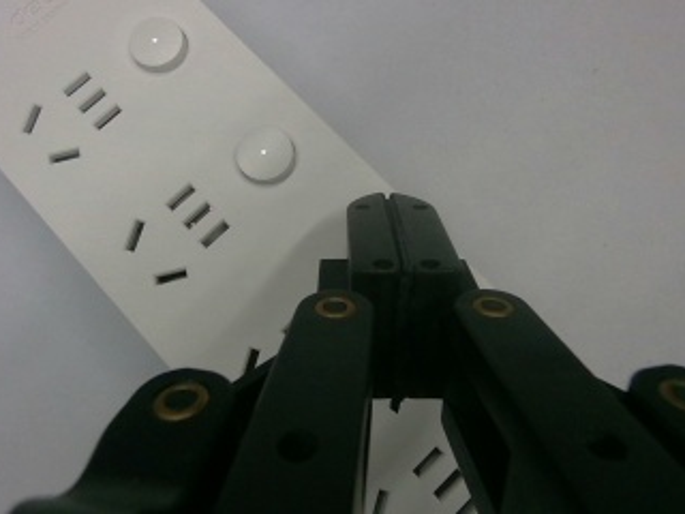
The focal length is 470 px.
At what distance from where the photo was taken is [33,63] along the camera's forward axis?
0.408 ft

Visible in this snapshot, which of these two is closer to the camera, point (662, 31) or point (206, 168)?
point (206, 168)

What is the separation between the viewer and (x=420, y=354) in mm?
85

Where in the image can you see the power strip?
[116,161]

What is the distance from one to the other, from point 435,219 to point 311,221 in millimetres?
31

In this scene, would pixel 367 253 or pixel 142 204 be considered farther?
pixel 142 204

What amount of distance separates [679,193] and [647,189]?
0.40 inches

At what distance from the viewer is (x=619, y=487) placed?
4.5 centimetres

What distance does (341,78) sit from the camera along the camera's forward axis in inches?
6.11

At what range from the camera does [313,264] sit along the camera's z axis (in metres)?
0.111

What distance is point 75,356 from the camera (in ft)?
0.462

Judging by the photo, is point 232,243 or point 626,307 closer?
point 232,243

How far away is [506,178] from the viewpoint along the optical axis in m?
0.146

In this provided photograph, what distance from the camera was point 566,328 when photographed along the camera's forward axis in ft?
0.448

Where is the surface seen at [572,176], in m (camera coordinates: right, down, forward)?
(0.073, -0.025, 0.145)

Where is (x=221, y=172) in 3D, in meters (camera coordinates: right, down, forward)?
(-0.030, -0.021, 0.117)

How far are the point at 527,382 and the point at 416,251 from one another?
0.112ft

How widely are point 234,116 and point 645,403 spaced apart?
0.346 feet
